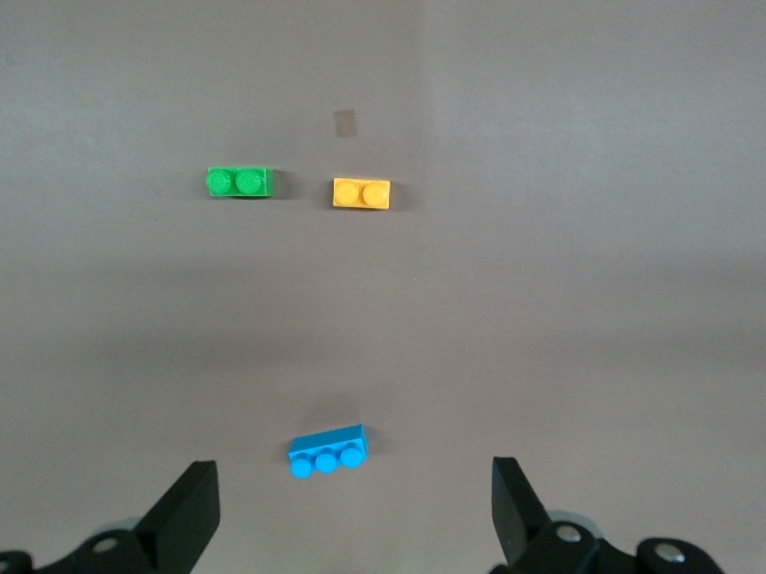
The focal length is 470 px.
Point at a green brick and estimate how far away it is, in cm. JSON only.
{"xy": [228, 182], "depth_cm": 49.8}
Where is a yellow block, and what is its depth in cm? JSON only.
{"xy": [365, 194], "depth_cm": 50.2}
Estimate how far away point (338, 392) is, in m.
0.605
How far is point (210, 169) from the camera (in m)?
0.504
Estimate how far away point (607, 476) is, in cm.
64.0
